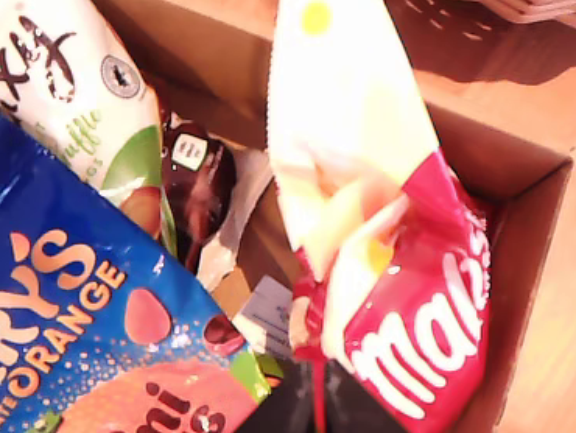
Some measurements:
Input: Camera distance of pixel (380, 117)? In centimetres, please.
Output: About 19.3 centimetres.
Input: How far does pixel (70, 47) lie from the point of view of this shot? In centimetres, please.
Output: 20.8 centimetres or so.
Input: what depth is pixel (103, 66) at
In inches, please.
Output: Around 8.4 inches.
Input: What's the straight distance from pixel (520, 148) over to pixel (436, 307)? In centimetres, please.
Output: The distance is about 5.9 centimetres.
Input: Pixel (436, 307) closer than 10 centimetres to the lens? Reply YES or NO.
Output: NO
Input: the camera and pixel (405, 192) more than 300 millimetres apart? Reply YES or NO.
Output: NO
